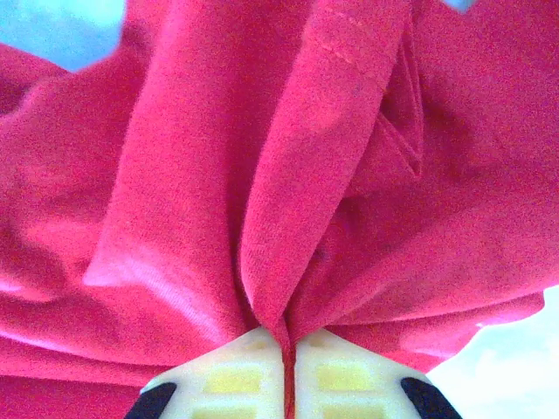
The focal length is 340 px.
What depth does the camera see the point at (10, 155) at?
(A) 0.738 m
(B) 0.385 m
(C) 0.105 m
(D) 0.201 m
(C)
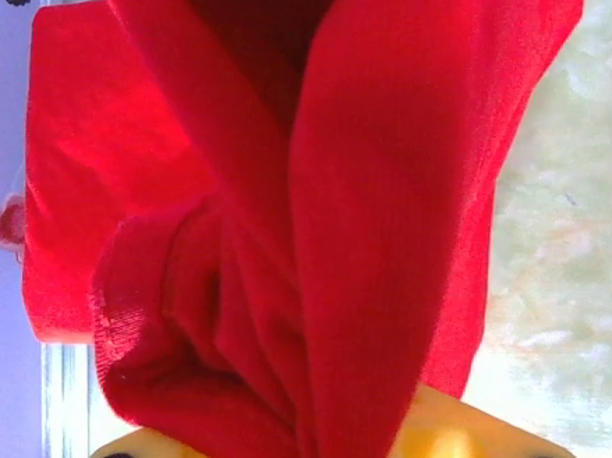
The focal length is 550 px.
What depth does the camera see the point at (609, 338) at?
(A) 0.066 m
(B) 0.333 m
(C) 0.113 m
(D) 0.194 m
(B)
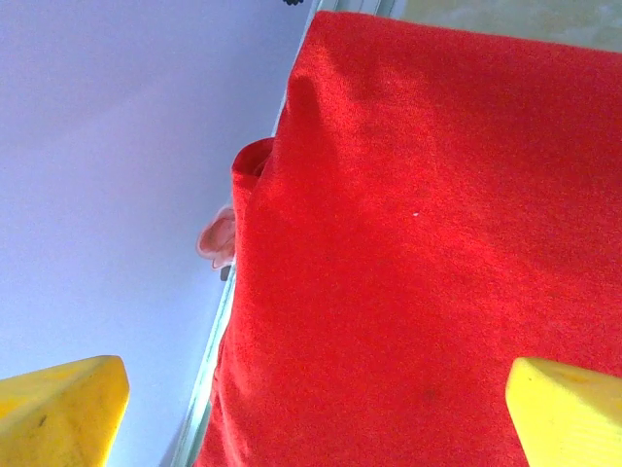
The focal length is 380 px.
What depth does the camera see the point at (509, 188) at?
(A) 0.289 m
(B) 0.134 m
(B)
